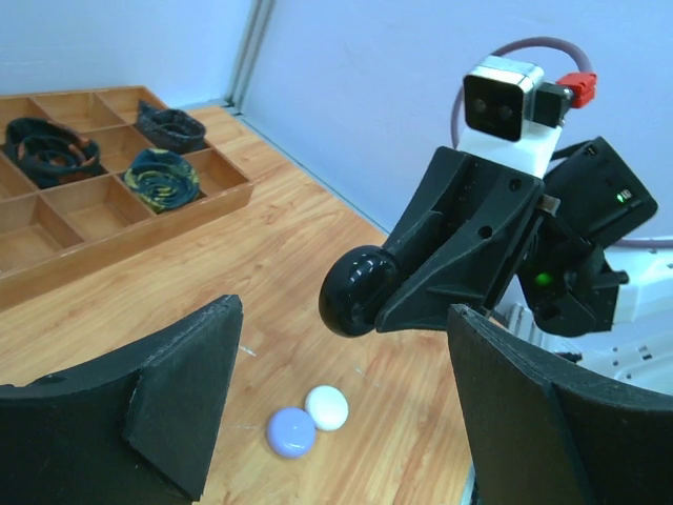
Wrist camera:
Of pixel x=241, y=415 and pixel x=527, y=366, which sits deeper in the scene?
pixel x=241, y=415
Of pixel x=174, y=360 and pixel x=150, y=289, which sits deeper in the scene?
pixel x=150, y=289
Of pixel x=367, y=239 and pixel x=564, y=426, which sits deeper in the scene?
pixel x=367, y=239
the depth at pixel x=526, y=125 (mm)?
249 millimeters
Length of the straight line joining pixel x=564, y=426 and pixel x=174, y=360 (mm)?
79 millimeters
